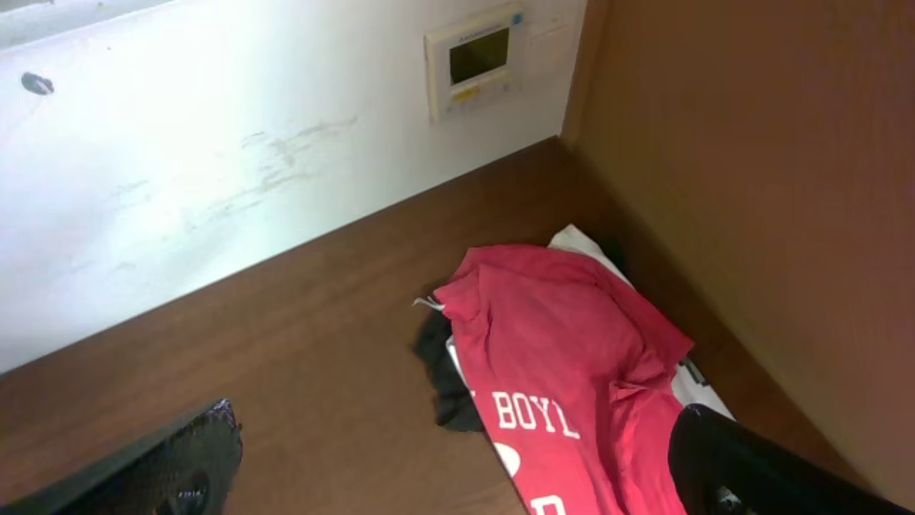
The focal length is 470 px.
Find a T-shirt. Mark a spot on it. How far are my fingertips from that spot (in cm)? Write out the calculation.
Where the fingertips would meet: at (452, 427), depth: about 9.5 cm
T-shirt: at (569, 349), depth: about 57.4 cm
Forward = object depth - fingertip depth = 57.4 - 9.5 = 47.9 cm
Right of the fingertips: about 14.4 cm
Down from the fingertips: about 8.0 cm
Total distance = sqrt(forward^2 + right^2 + down^2) = sqrt(47.9^2 + 14.4^2 + 8.0^2) = 50.7 cm
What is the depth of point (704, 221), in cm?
59.6
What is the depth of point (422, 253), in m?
0.674
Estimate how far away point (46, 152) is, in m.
0.408
